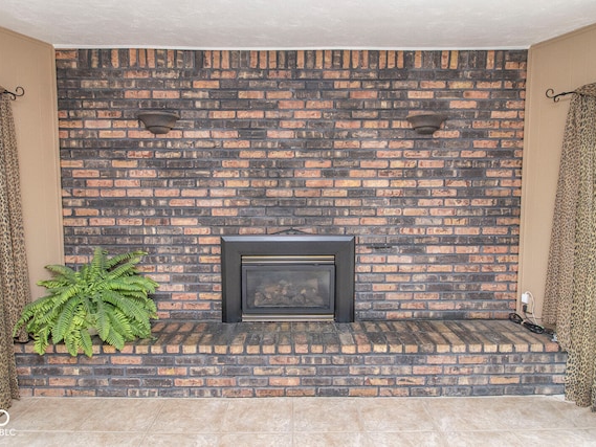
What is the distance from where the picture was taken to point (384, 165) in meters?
3.12

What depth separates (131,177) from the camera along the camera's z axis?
3.07 metres

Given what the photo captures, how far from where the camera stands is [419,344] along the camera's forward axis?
108 inches

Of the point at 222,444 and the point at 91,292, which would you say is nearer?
the point at 222,444

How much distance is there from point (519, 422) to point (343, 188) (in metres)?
1.92

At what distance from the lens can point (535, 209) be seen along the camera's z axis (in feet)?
10.0

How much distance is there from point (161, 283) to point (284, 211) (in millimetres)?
1143

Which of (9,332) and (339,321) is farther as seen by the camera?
(339,321)

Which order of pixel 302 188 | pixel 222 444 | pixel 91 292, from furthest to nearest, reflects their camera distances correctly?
pixel 302 188
pixel 91 292
pixel 222 444

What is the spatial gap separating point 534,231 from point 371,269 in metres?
1.28

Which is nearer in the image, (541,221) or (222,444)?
(222,444)

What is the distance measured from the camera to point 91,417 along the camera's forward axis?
242cm

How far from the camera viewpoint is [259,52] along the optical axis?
3031mm

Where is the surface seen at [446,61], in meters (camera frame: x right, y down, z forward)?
(1.16, -1.26, 3.08)

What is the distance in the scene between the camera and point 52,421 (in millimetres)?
2371

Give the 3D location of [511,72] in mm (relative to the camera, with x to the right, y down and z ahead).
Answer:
(1657, -1171, 3088)

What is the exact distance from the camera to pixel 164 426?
92.2 inches

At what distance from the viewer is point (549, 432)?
7.63ft

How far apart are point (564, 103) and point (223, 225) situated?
8.72 ft

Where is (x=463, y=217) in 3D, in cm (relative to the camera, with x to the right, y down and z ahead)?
(132, -5, 316)

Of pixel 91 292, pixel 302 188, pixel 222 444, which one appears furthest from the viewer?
pixel 302 188

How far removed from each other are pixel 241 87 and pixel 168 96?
0.58 m

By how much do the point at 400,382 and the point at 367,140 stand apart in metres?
1.80
